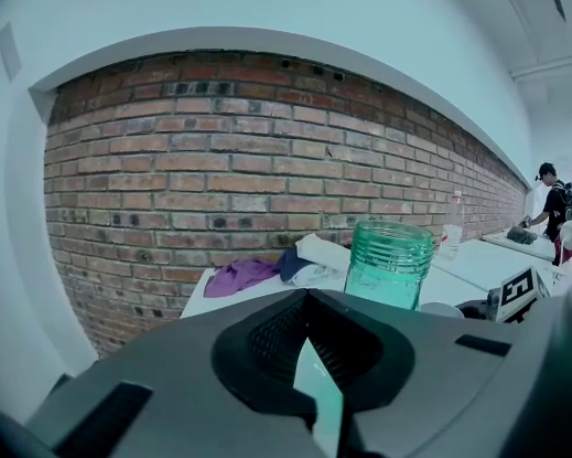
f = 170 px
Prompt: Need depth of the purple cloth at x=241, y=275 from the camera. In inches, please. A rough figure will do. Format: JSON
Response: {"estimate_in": 17}

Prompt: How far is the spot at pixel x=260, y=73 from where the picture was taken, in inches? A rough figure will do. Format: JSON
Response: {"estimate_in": 16}

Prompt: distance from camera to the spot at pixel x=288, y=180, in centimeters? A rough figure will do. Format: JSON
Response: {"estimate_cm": 49}

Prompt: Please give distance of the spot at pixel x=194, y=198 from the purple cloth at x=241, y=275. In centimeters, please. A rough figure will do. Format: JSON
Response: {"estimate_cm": 26}

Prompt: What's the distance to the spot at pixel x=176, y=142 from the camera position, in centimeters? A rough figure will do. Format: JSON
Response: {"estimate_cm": 42}

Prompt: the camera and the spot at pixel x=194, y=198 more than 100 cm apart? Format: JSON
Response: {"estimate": false}

